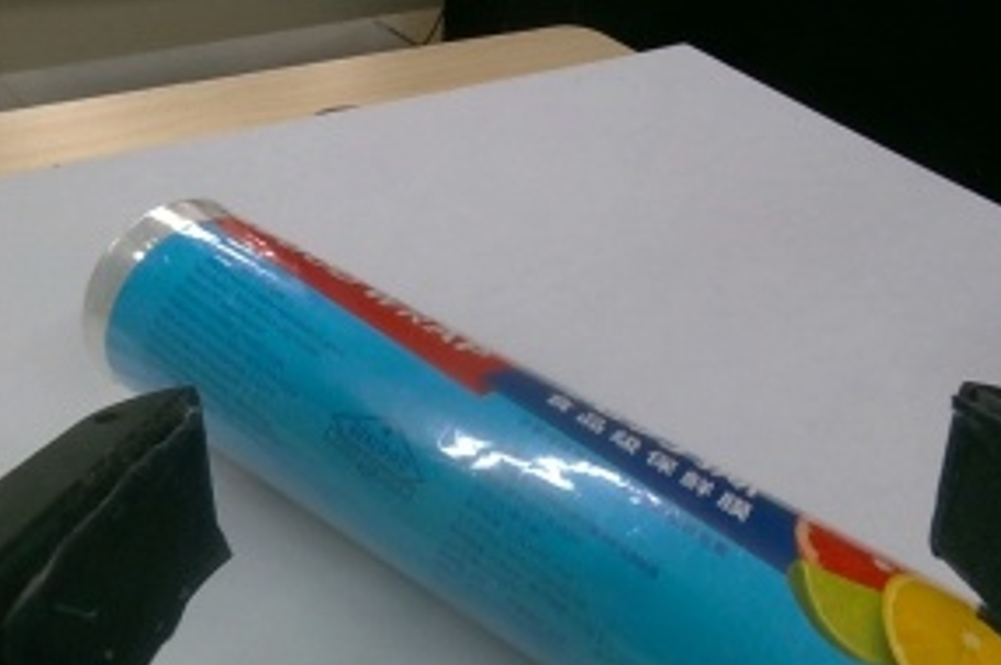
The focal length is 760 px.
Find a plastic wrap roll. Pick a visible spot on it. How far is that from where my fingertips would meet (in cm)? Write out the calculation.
Where the fingertips would meet: pixel (566, 407), depth: about 11.2 cm
Plastic wrap roll: pixel (782, 652), depth: about 13.8 cm
Ahead = object depth - fingertip depth = 13.8 - 11.2 = 2.6 cm
Right of the fingertips: about 4.2 cm
Down from the fingertips: about 4.6 cm
Straight-line distance = sqrt(ahead^2 + right^2 + down^2) = sqrt(2.6^2 + 4.2^2 + 4.6^2) = 6.7 cm
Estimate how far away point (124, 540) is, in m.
0.072
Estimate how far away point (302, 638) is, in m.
0.184
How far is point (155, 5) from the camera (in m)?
1.319
